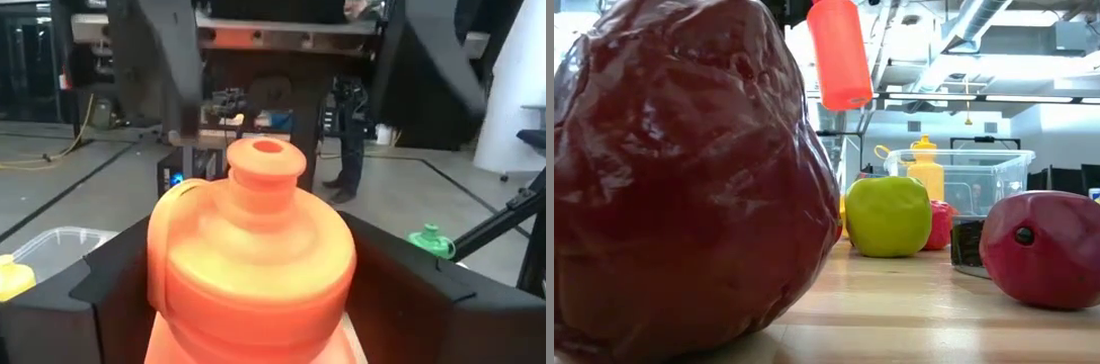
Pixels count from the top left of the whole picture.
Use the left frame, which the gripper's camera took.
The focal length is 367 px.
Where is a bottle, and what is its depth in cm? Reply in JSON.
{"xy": [251, 253], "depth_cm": 7.7}
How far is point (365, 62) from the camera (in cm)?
15.8
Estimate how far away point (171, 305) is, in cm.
8.0
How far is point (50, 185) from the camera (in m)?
3.440
